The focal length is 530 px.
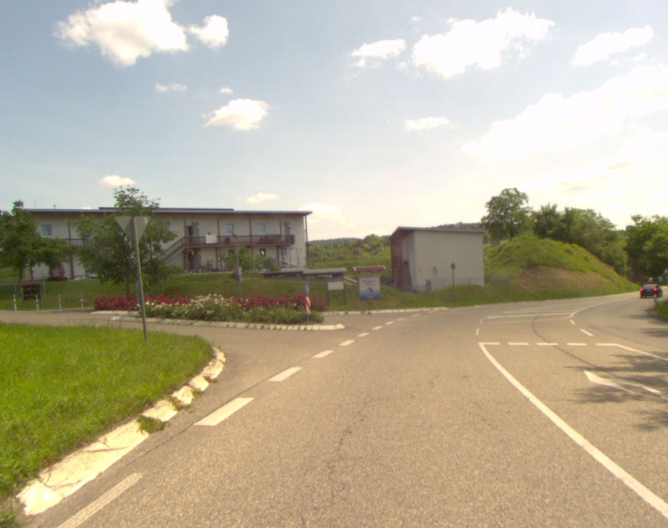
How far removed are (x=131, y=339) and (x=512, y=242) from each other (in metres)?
64.8

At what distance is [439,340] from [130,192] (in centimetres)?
2549

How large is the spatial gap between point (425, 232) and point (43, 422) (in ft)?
158

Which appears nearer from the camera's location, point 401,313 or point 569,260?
point 401,313

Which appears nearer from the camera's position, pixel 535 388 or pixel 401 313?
pixel 535 388

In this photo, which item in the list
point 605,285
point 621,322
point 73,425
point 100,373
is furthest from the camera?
point 605,285

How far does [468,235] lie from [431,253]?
4.04m

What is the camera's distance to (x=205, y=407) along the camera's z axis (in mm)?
7601

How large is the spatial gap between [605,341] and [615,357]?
13.7 ft

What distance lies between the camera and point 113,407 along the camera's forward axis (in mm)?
6241

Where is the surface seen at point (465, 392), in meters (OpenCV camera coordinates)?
(2.09, 2.03, 8.04)

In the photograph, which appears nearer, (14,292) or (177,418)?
(177,418)

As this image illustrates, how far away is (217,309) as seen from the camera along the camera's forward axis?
76.3 ft

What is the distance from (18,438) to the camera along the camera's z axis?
16.6ft

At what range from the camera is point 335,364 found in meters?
11.7

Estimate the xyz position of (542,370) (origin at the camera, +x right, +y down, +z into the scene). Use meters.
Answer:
(4.08, 2.09, 9.85)

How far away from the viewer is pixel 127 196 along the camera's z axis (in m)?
34.6

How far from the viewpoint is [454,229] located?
51.3m

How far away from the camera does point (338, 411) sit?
7164 mm

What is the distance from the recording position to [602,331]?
19460 millimetres

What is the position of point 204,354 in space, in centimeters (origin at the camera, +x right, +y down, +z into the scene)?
(-274, 197, 1138)

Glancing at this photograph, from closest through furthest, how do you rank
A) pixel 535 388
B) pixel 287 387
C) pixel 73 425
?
pixel 73 425 → pixel 535 388 → pixel 287 387

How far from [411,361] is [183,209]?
48912 mm
